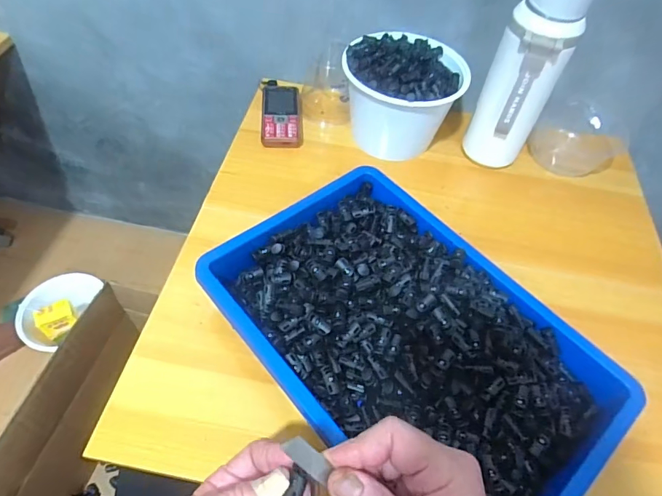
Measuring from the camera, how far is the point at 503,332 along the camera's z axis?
39.3 cm

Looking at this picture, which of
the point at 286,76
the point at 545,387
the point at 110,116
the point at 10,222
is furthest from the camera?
the point at 10,222

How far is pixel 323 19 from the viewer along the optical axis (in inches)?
25.47

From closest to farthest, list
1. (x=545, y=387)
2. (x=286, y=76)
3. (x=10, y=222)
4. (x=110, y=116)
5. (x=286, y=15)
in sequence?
(x=545, y=387)
(x=286, y=15)
(x=286, y=76)
(x=110, y=116)
(x=10, y=222)

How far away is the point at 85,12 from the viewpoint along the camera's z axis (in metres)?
0.710

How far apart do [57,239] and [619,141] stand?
1251 millimetres

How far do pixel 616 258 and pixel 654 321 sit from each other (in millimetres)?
99

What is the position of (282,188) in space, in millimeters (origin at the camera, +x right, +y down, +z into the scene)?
(-66, -82, 597)

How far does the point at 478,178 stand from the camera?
2.277ft

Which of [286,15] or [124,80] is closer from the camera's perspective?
[286,15]

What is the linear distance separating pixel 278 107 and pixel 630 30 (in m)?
0.496

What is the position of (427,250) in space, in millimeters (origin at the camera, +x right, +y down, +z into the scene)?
(102, 3, 464)

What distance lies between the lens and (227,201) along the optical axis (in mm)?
576

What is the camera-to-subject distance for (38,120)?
2.995ft

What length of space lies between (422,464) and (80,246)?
1.138 metres

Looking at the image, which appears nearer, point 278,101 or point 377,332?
point 377,332

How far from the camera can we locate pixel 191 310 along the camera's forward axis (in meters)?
0.474

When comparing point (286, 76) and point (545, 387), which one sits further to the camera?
point (286, 76)

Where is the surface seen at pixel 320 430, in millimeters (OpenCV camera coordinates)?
(-8, 148, 354)

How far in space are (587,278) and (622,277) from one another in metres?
0.042

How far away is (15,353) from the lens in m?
0.938

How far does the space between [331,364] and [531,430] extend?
18.0 cm

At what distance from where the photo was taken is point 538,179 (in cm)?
68.0
